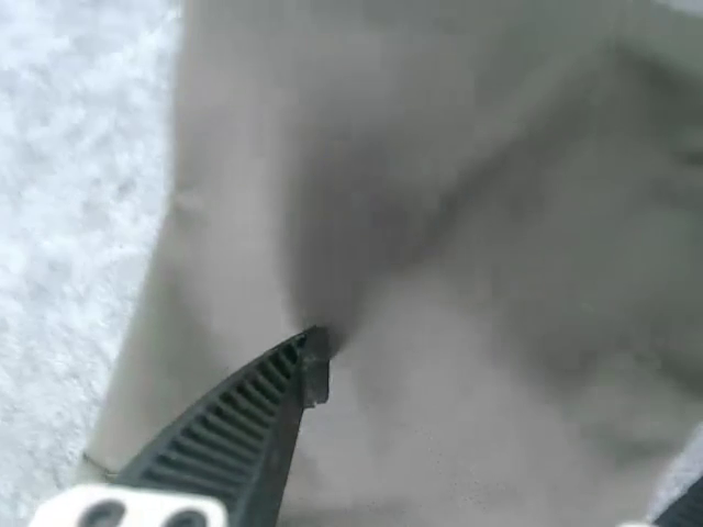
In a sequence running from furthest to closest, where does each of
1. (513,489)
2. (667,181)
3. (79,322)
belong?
(79,322) > (513,489) > (667,181)

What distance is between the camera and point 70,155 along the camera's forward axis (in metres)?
0.165

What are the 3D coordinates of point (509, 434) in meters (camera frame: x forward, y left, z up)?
(0.145, -0.043, -0.050)

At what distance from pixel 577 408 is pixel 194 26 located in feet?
0.513

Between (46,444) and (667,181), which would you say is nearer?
(667,181)

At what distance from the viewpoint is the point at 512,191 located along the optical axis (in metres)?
0.132

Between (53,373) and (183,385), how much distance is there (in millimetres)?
61

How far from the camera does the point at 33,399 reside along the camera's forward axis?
0.190 meters

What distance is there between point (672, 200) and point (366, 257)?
3.17 inches

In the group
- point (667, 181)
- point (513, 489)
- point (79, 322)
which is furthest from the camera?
point (79, 322)

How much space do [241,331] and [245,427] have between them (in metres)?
0.064

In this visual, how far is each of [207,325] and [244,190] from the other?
1.76 inches

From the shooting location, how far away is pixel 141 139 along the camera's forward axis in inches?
6.25

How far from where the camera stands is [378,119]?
0.142 m

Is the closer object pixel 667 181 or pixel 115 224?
pixel 667 181

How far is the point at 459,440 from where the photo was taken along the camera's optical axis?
14.8 centimetres

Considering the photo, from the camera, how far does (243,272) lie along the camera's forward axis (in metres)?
0.151

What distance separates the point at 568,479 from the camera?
144 millimetres

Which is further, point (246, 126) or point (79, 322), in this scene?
point (79, 322)

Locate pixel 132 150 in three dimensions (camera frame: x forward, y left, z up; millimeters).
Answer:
(160, 74, 37)

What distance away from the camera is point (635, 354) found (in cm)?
13.3

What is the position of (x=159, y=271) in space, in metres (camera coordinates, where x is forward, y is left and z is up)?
(0.164, 0.067, -0.002)

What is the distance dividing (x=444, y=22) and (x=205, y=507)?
126 mm
